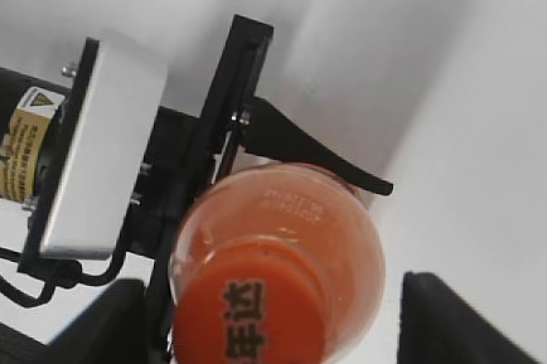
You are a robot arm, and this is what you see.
Operator: Could you estimate how far the cap @ <248, 343> is from the camera? Use cm. Roughly is fine.
Robot: 11 cm.
